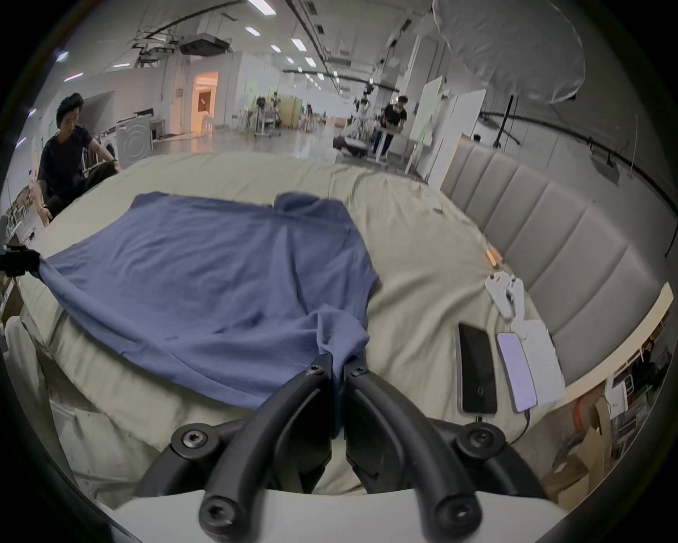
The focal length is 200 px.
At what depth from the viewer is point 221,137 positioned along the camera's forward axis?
3988 mm

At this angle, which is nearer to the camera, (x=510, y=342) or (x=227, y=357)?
(x=227, y=357)

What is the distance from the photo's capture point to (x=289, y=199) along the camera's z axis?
451mm

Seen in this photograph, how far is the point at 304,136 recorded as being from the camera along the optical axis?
485.1 centimetres

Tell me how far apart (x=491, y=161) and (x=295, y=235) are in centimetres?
84.1

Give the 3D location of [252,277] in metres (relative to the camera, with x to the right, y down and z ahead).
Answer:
(-0.137, 0.009, 0.296)

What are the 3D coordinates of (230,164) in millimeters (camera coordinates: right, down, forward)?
(-466, -457, 695)

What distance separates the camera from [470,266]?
460mm

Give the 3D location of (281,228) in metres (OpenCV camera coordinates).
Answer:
(-0.122, -0.091, 0.403)

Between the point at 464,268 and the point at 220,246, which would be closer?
the point at 220,246

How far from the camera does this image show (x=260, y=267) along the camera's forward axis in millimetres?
314

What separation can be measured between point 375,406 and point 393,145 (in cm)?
571.3

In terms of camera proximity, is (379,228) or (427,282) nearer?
(427,282)

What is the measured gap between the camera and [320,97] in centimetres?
495.2

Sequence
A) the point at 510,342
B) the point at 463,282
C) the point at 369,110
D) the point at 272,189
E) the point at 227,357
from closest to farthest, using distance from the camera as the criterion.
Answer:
the point at 227,357 → the point at 510,342 → the point at 463,282 → the point at 272,189 → the point at 369,110

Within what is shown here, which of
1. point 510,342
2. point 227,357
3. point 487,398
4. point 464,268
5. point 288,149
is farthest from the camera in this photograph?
point 288,149

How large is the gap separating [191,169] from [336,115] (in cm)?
671.1

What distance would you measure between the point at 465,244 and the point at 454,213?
25.3 cm

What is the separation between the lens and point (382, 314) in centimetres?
29.6

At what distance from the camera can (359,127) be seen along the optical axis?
3.278 m

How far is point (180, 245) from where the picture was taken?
0.307 meters

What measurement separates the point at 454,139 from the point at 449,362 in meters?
3.208

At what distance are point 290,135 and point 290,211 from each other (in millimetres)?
5855
